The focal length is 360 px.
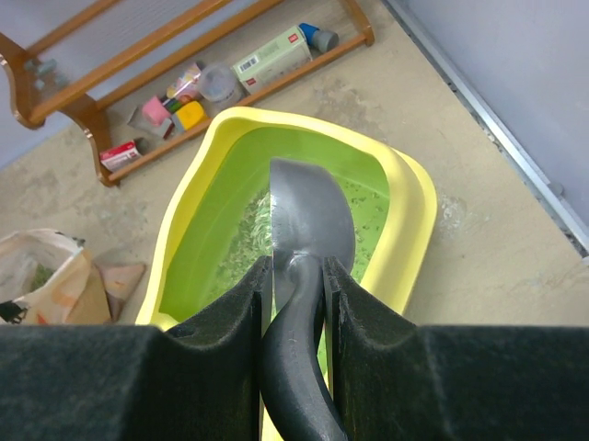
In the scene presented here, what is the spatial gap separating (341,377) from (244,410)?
0.02 meters

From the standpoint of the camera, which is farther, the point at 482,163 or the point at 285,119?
the point at 482,163

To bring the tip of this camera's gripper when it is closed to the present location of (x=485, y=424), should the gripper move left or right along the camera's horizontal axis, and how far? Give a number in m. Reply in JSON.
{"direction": "right", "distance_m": 0.017}

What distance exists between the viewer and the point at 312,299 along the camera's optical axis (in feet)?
0.39

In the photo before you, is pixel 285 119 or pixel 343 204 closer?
pixel 343 204

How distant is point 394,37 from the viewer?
531 mm

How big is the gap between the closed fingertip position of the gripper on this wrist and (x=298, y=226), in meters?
0.02

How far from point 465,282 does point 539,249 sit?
8.9 centimetres

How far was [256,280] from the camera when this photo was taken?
0.11 metres

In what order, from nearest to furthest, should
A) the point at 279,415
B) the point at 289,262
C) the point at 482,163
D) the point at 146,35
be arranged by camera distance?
1. the point at 279,415
2. the point at 289,262
3. the point at 482,163
4. the point at 146,35

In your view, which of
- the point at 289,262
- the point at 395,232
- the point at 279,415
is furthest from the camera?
the point at 395,232

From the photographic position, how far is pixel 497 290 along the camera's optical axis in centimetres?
40.5

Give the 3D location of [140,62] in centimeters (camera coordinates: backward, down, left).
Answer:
(-63.9, -29.1, 28.6)

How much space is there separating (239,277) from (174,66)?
1.346ft

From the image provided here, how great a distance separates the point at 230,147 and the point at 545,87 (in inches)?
13.80

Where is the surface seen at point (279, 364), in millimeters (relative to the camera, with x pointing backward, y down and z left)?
(-93, 36, 5)

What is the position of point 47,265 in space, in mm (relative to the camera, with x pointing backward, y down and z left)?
(-482, 55, 342)

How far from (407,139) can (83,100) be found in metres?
0.55

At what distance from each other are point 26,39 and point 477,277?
28.57 inches

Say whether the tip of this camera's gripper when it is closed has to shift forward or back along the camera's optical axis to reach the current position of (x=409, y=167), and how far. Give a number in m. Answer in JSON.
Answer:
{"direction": "forward", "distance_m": 0.188}

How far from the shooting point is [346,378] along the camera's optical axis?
7.6 centimetres

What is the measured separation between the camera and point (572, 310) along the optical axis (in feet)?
1.24

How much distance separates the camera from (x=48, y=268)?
0.49m

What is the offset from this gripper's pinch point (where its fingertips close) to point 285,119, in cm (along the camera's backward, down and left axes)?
(-22.1, -12.4, 1.4)

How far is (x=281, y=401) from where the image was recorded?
8.6 cm

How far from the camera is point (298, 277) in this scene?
0.447 ft

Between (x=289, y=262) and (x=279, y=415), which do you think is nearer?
(x=279, y=415)
